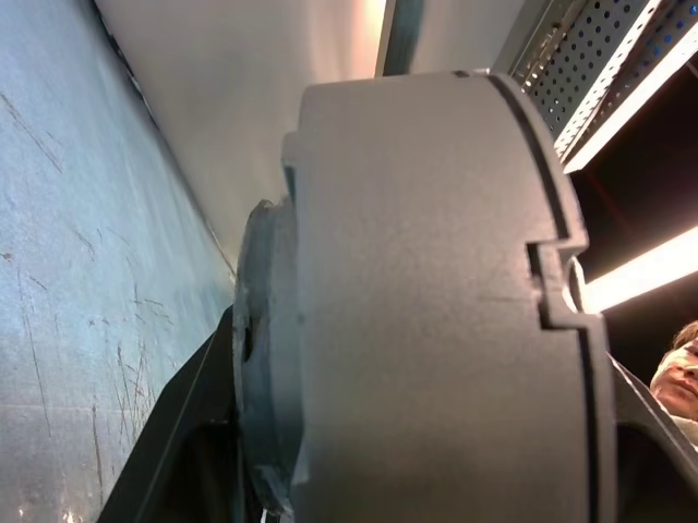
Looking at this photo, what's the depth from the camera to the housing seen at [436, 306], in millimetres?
56 mm
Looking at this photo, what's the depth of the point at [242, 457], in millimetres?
66 mm
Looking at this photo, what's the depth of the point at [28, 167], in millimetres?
192 mm
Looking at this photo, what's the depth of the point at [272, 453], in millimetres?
63 mm
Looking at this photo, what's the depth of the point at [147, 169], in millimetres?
456 mm
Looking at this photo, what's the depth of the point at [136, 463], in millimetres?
61 mm
